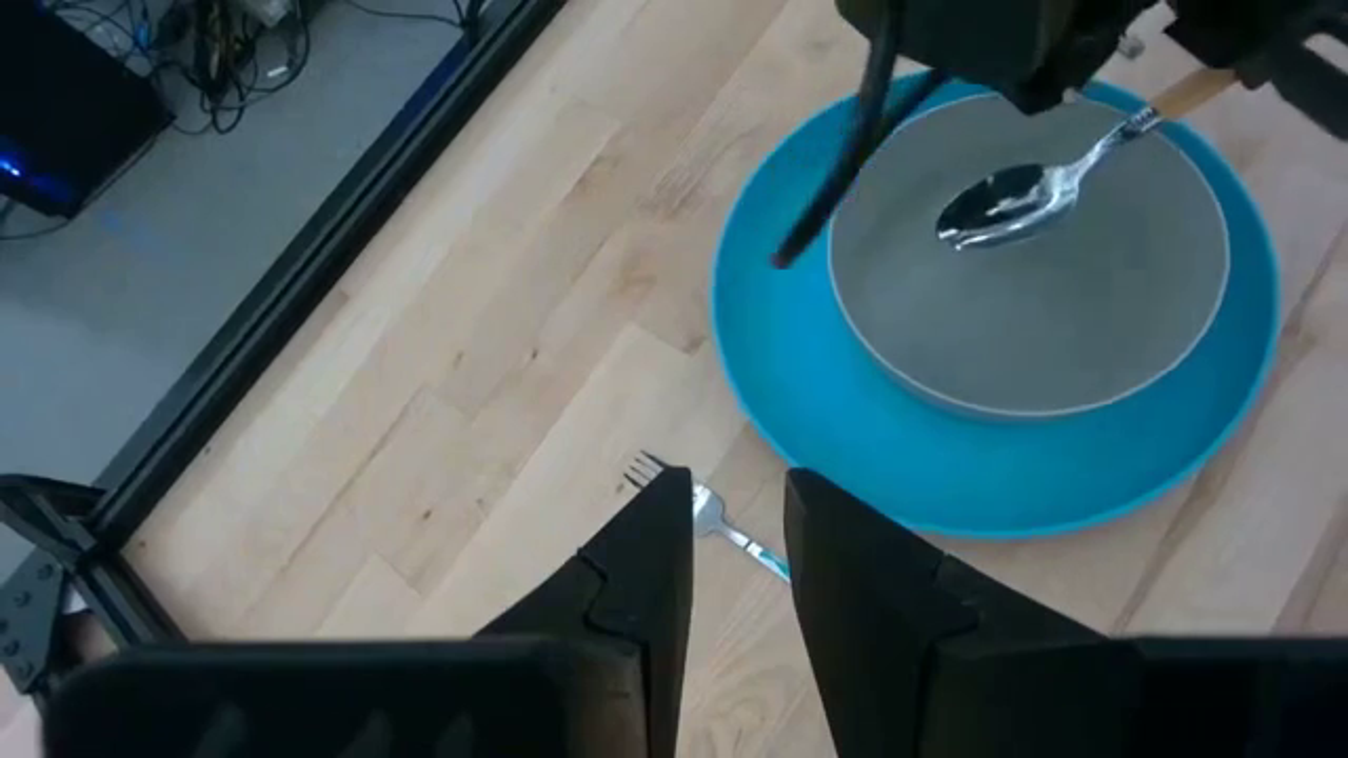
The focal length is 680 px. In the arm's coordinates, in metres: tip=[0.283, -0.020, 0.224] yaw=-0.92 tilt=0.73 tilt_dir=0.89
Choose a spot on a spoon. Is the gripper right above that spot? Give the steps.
Spoon: pixel (1022, 198)
Spot straight below the gripper: (808, 591)
Gap right in the picture ≈ 0.114 m
Gap up in the picture ≈ 0.173 m
Picture right, in the arm's axes = (cos(yaw), sin(yaw)) = (cos(-0.92), sin(-0.92)) = (0.606, -0.796)
Picture up, in the arm's axes = (-sin(yaw), cos(yaw)) = (0.796, 0.606)
Move = gap right * picture right + gap up * picture up = 0.114 * (0.606, -0.796) + 0.173 * (0.796, 0.606) = (0.207, 0.014) m
Goal = tip + move = (0.283, -0.020) + (0.207, 0.014) = (0.490, -0.006) m
Length of the move = sqrt(0.207^2 + 0.014^2) = 0.207 m
Lined up (within 0.02 m)? 0.207 >= 0.02, so no
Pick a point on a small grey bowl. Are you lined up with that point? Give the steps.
Small grey bowl: pixel (1026, 329)
Spot straight below the gripper: (808, 591)
Gap right in the picture ≈ 0.114 m
Gap up in the picture ≈ 0.118 m
Picture right, in the arm's axes = (cos(yaw), sin(yaw)) = (cos(-0.92), sin(-0.92)) = (0.606, -0.796)
Picture up, in the arm's axes = (-sin(yaw), cos(yaw)) = (0.796, 0.606)
Move = gap right * picture right + gap up * picture up = 0.114 * (0.606, -0.796) + 0.118 * (0.796, 0.606) = (0.163, -0.019) m
Goal = tip + move = (0.283, -0.020) + (0.163, -0.019) = (0.446, -0.039) m
Length of the move = sqrt(0.163^2 + (-0.019)^2) = 0.164 m
Lined up (within 0.02 m)? 0.164 >= 0.02, so no
